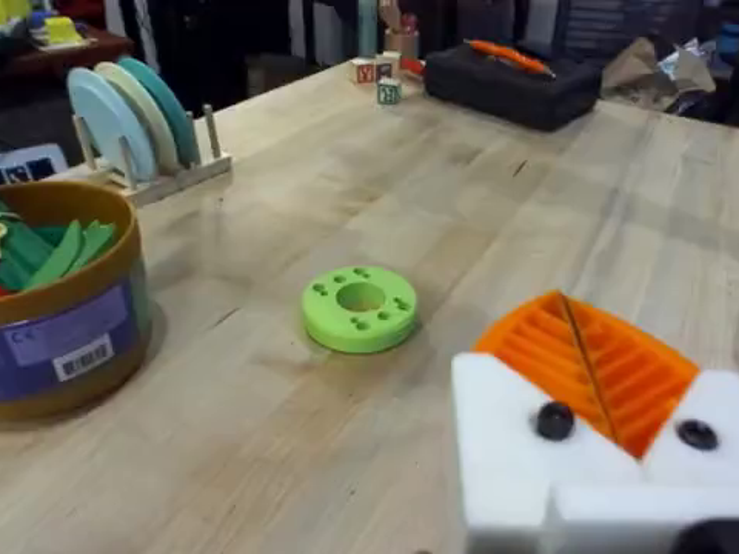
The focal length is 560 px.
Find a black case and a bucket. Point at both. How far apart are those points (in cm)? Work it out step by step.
Black case: at (471, 79), depth ~ 82.0 cm
Bucket: at (43, 347), depth ~ 30.4 cm
Offset across the image ~ 43.0 cm
Depth offset = 82.0 - 30.4 = 51.6 cm
Total distance = sqrt(offset across the image**2 + depth offset**2) = sqrt(43.0**2 + 51.6**2) = 67.2 cm
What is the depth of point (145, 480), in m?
0.31
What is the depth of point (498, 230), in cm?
55.9
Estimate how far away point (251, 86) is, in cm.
251.1
